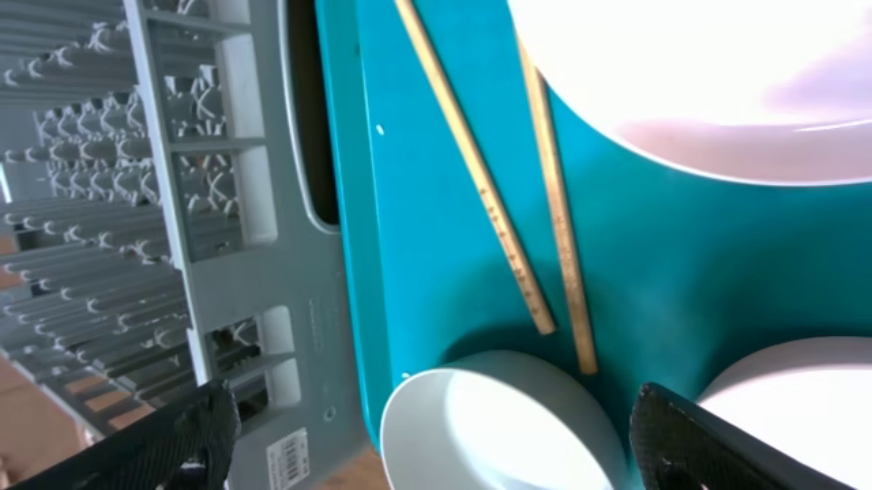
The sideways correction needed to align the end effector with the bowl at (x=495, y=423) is 33 millimeters right.
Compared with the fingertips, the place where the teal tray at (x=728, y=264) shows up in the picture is higher.
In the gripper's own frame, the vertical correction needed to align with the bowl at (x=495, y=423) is 117 millimeters down.
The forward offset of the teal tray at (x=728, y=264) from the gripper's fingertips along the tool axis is 74 millimeters.
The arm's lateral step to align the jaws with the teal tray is 109 millimeters right.
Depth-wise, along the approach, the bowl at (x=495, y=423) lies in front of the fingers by 105 millimeters.
